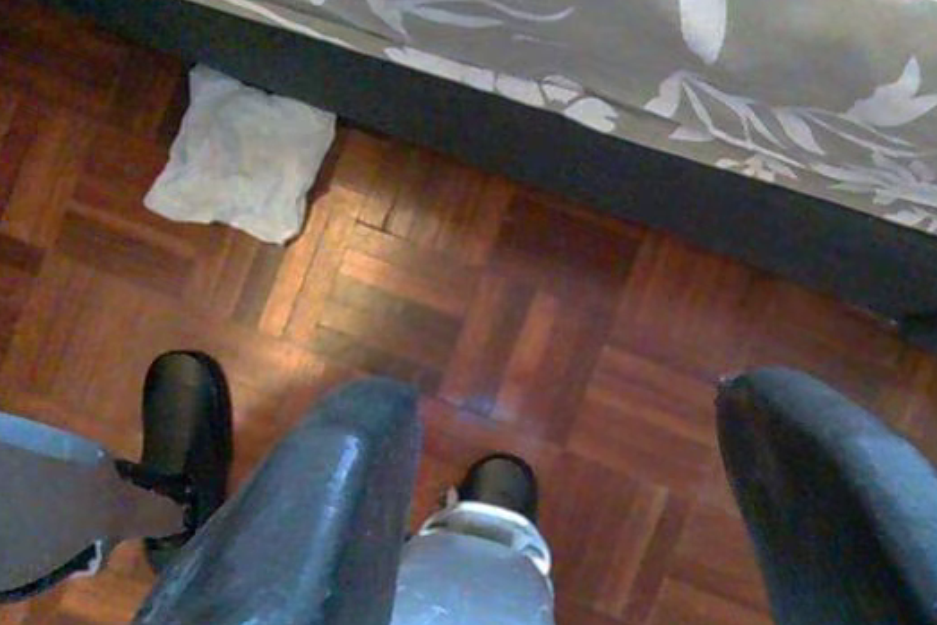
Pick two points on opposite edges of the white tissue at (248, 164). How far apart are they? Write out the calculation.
Physical span ≈ 12.9 cm
Edge pixels: (176, 138), (309, 187)
Span in the image = √((309 - 176)² + (187 - 138)²) = 142 px
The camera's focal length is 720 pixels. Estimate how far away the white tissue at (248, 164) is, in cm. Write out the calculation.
Depth = focal length · physical span / span in the image = 720 · 12.9 / 142 = 65.4 cm
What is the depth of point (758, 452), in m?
0.091
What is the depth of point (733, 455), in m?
0.102
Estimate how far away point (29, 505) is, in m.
0.385
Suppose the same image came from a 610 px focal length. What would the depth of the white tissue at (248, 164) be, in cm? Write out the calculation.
Depth = focal length · physical span / span in the image = 610 · 12.9 / 142 = 55.4 cm
